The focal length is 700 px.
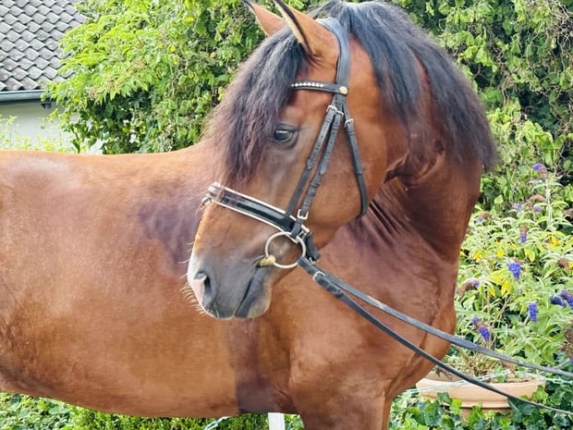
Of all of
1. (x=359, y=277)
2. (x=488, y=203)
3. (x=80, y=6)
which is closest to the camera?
(x=359, y=277)

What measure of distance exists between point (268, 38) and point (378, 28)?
0.34 meters

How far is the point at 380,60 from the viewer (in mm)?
2088

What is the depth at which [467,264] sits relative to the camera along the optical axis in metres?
4.67

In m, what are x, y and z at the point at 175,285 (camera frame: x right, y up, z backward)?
(-0.37, -0.23, -2.32)

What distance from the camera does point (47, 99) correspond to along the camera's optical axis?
441 inches

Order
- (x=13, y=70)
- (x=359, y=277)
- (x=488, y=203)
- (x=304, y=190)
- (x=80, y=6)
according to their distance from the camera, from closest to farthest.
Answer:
(x=304, y=190), (x=359, y=277), (x=488, y=203), (x=80, y=6), (x=13, y=70)

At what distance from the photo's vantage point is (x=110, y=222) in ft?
7.71

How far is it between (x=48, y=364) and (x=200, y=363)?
19.9 inches

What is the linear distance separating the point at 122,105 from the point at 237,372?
463 centimetres

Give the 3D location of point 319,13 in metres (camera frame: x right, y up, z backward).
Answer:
(0.11, 0.68, -2.36)

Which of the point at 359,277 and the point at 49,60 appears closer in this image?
the point at 359,277

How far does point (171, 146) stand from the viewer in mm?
5808

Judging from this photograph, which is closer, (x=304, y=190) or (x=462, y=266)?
(x=304, y=190)

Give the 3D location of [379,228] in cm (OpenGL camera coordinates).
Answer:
(32, -5, -241)

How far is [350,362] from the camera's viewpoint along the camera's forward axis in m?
2.27

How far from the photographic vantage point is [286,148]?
6.40ft

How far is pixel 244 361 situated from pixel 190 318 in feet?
0.77

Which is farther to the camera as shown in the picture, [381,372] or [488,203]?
[488,203]

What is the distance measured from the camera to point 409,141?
217 centimetres

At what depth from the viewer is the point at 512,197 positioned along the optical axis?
17.1ft

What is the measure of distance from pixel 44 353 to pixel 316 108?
1218 millimetres

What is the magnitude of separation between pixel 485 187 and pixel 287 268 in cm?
364
